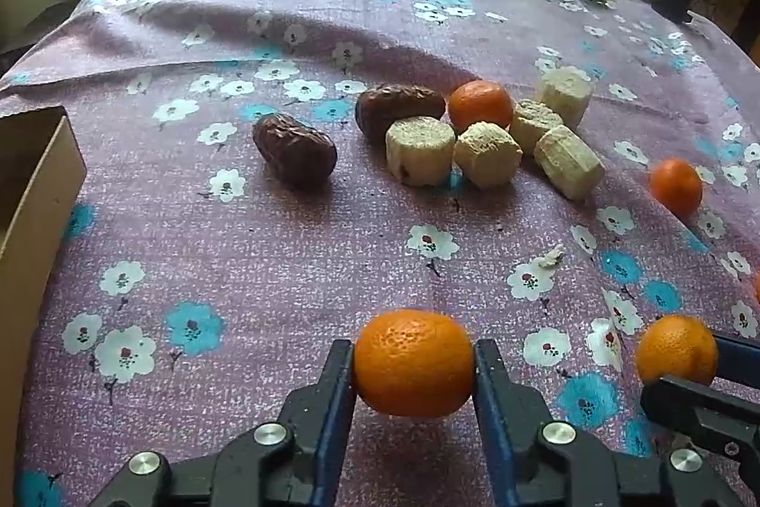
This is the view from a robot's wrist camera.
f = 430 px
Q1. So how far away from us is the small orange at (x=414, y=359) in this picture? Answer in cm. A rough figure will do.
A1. Approximately 10 cm.

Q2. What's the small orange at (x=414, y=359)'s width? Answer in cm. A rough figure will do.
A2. About 3 cm across.

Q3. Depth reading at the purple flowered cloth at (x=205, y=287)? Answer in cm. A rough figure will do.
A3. Maybe 15 cm.

